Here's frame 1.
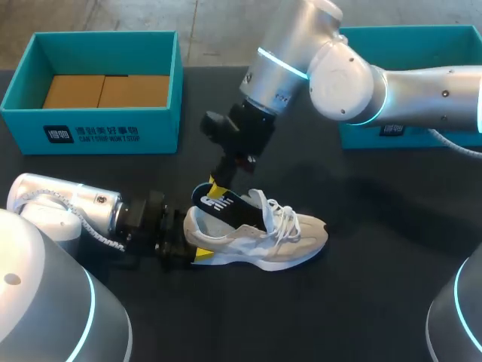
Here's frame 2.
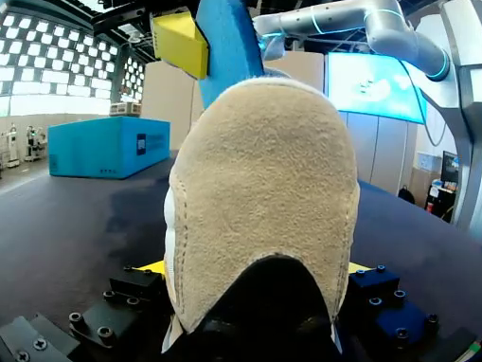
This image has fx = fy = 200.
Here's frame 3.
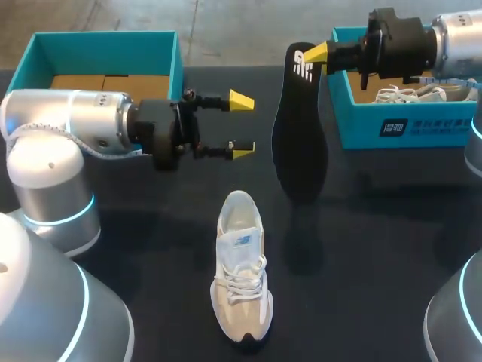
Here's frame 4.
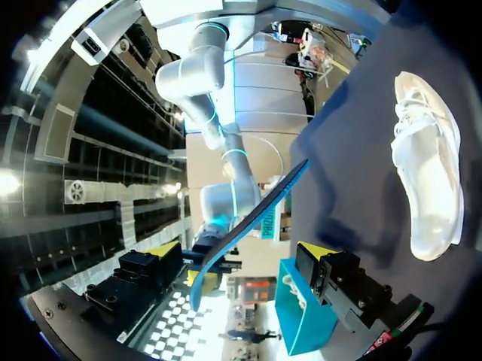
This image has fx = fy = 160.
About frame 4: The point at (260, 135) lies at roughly 2.1 metres from the camera.
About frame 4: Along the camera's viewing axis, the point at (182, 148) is 7.0 metres out.
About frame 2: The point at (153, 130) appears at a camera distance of 0.6 metres.
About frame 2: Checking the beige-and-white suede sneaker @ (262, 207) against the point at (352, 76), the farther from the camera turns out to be the point at (352, 76).
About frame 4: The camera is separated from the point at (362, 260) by 0.3 metres.
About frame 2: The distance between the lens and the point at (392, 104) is 1.4 metres.
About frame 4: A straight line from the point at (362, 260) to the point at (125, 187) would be 5.5 metres long.
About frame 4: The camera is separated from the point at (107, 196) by 3.4 metres.
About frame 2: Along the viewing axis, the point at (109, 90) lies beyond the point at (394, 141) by 2.6 metres.
